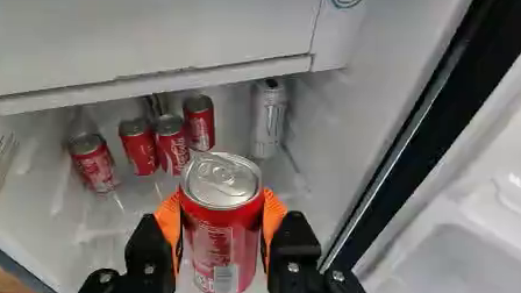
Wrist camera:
The foremost red can seen at (222, 198) is where the red drink can seen at (136, 134) needs to go. Does it have to move closer to the camera or farther from the camera?
Closer
In this wrist-camera image, is the fridge seen at (411, 8) farther from the camera than the red drink can seen at (136, 134) or closer to it?
Closer
For the foremost red can seen at (222, 198) to end up at the red drink can seen at (136, 134), does it shift right or left?
Left
Given the fridge seen at (411, 8), is the foremost red can seen at (222, 198) left or right of it in the image?
Left
I need to know whether the red drink can seen at (136, 134) is too wide for fingers that open to 20 mm. Is it? Return a boolean.
True
As seen in the frame, should the fridge seen at (411, 8) be carried up or down to reach the red drink can seen at (136, 134)?
Down
